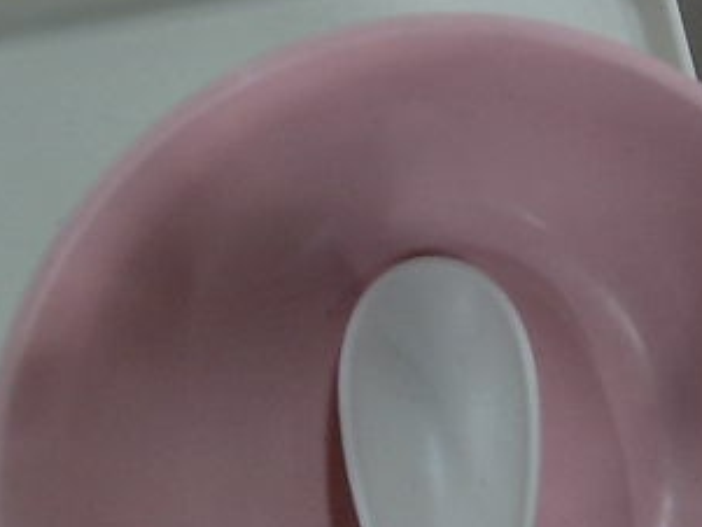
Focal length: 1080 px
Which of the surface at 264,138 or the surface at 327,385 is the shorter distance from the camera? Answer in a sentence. When the surface at 264,138 and the surface at 327,385 are compared by distance to the camera, the closer is the surface at 264,138.
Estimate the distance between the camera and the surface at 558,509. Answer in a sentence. Measured from the camera, the surface at 558,509 is 236 millimeters away.
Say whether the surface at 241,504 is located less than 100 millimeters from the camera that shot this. no
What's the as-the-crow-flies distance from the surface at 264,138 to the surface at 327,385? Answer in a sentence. The segment joining the surface at 264,138 and the surface at 327,385 has a length of 65 millimeters.
